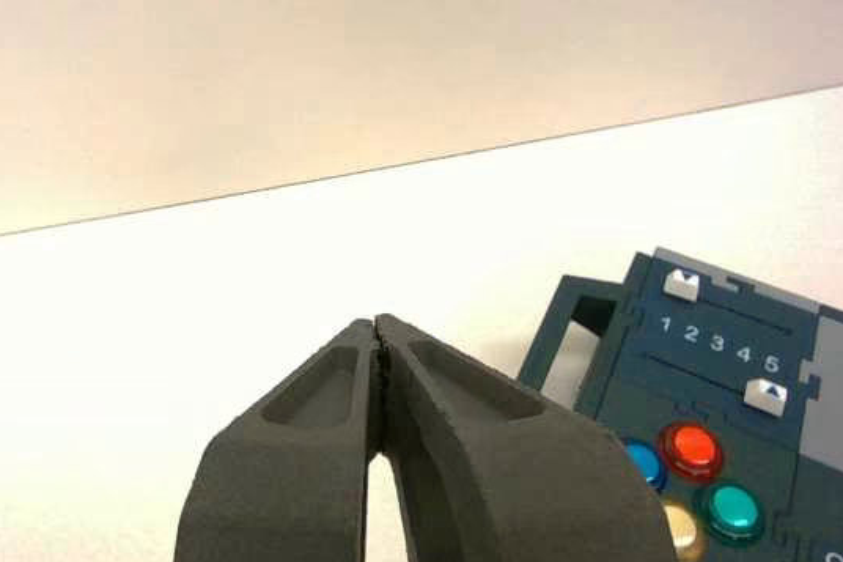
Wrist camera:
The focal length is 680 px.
The estimated width of the green button at pixel (732, 509) is 2.7 centimetres.
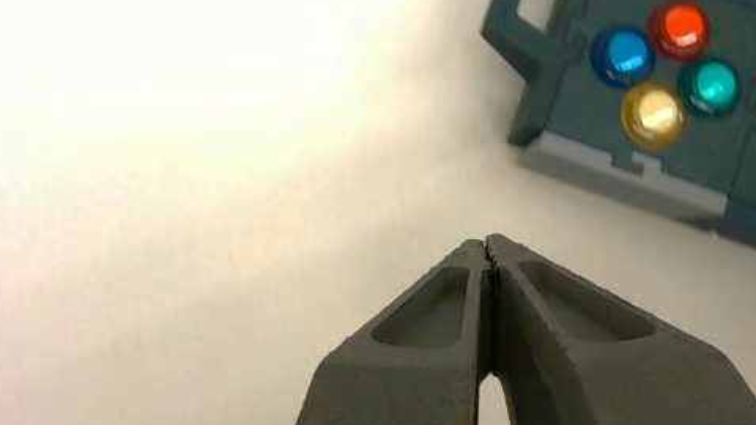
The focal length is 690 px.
The estimated width of the blue button at pixel (621, 49) is 3.0 centimetres.
